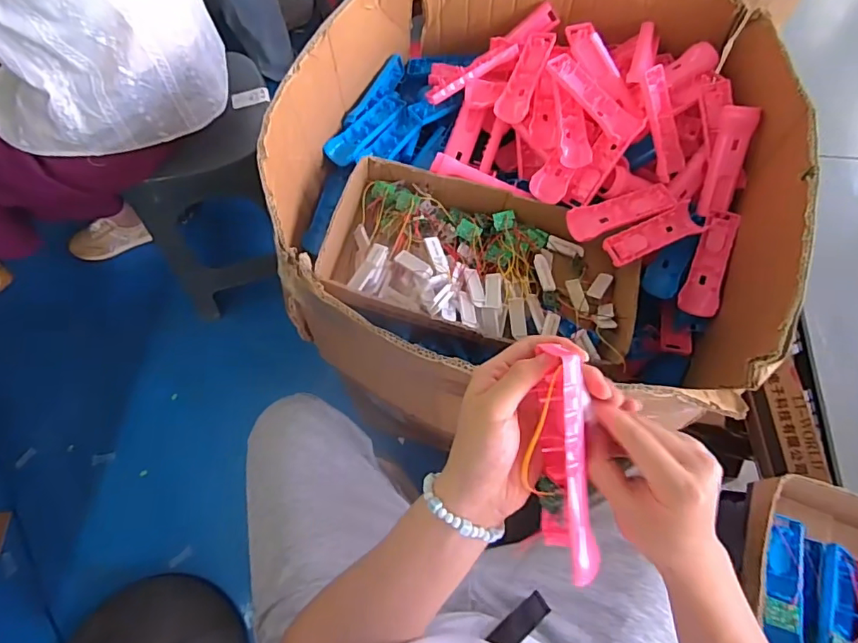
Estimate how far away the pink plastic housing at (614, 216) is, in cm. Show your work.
Edge pixels: (568, 228), (673, 197)
True span: about 15.7 cm
Span in pixels = sqrt((673 - 568)^2 + (228 - 197)^2) = 109 px
Focal length: about 510 px
Distance from the camera = focal length * true span / span in pixels = 510 * 15.7 / 109 = 73.5 cm
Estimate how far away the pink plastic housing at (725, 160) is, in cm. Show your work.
Edge pixels: (743, 106), (705, 217)
True span: about 16.7 cm
Span in pixels = sqrt((743 - 705)^2 + (217 - 106)^2) = 117 px
Distance from the camera = focal length * true span / span in pixels = 510 * 16.7 / 117 = 72.8 cm
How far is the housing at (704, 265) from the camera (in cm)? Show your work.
Edge pixels: (720, 214), (696, 317)
True span: about 15.0 cm
Span in pixels = sqrt((720 - 696)^2 + (317 - 214)^2) = 106 px
Distance from the camera = focal length * true span / span in pixels = 510 * 15.0 / 106 = 72.2 cm
